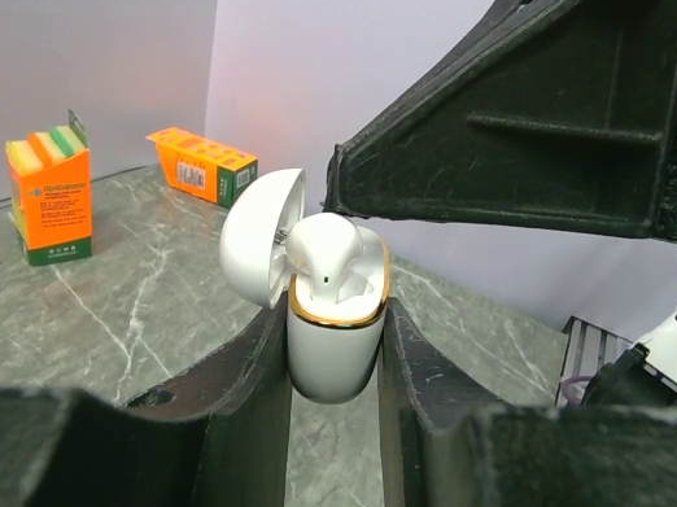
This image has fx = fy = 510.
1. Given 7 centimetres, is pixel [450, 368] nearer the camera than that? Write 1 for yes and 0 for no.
0
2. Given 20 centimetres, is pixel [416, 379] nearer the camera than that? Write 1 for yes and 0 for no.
1
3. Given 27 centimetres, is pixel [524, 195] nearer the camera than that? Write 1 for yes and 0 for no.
1
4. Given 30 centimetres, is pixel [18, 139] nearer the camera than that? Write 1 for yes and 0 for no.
0
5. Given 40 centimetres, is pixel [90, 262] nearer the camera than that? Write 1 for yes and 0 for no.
0
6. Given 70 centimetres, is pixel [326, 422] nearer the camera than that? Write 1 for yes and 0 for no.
1
